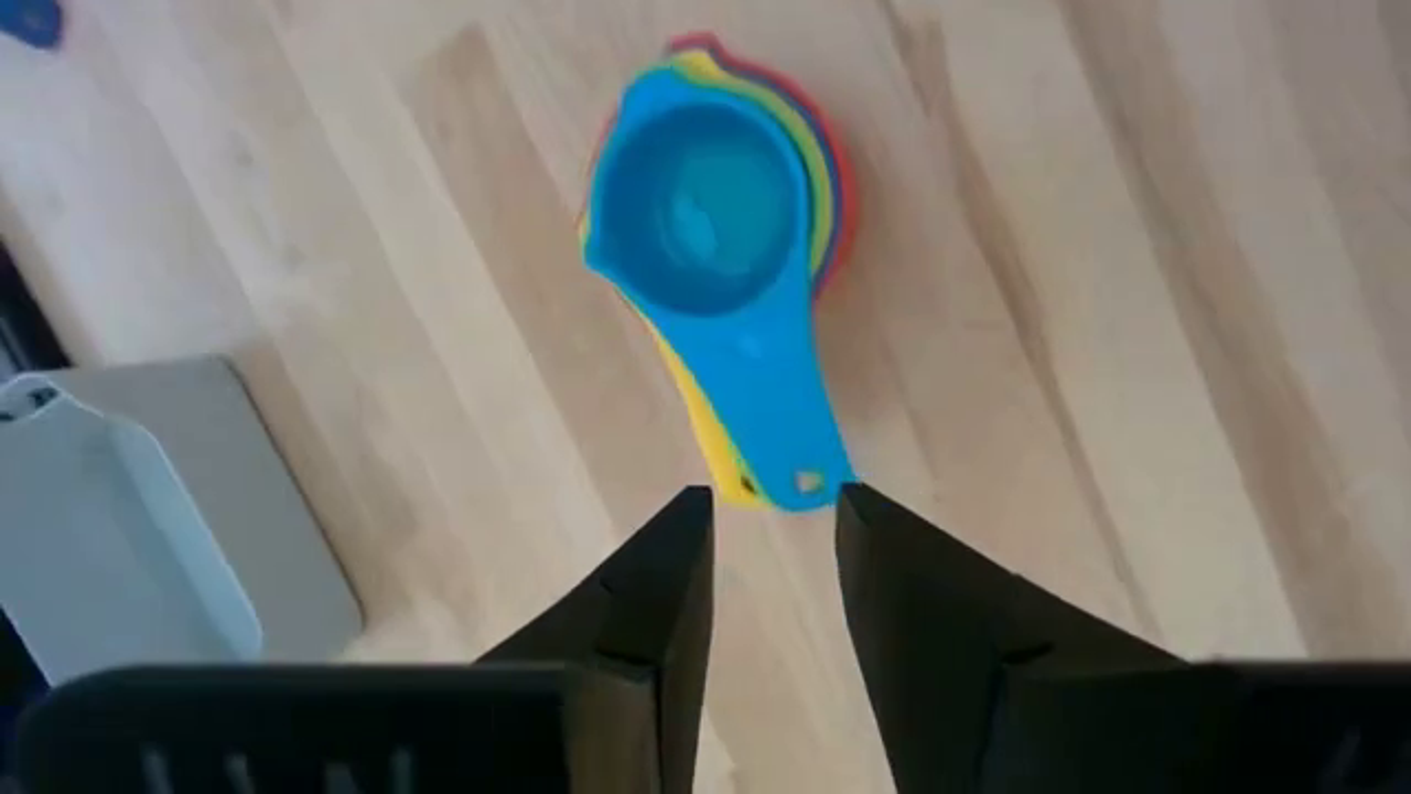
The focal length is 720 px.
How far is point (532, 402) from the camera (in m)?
0.323
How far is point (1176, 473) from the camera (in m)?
0.241
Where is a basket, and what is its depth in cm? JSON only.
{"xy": [133, 550], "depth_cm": 42.0}
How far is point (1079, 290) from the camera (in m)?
0.238
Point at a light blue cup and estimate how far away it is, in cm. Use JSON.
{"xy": [706, 208], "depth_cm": 21.6}
